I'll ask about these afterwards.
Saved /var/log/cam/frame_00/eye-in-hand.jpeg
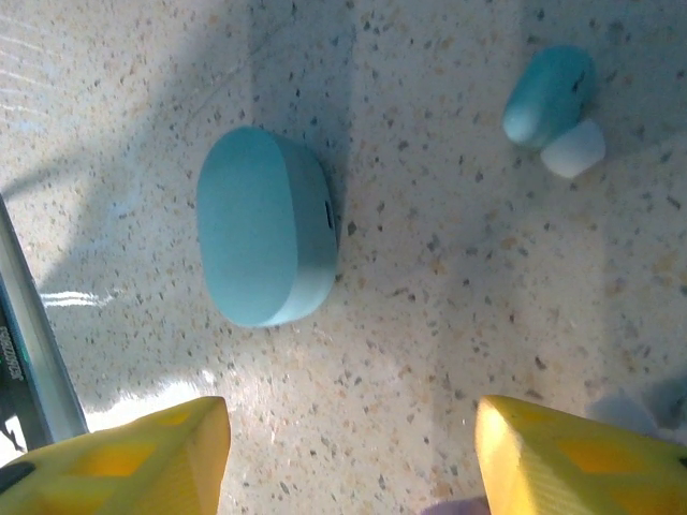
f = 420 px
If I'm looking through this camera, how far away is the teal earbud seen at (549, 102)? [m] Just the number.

0.085

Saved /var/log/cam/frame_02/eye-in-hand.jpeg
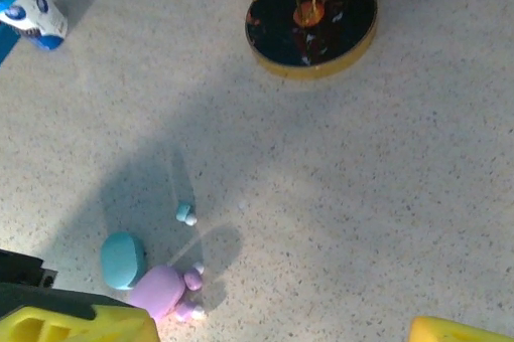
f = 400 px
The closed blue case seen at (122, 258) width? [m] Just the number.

0.044

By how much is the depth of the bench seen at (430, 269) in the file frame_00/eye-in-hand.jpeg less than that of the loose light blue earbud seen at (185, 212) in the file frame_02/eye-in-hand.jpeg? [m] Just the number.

0.300

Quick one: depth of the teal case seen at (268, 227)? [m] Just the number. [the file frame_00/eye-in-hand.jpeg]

0.115

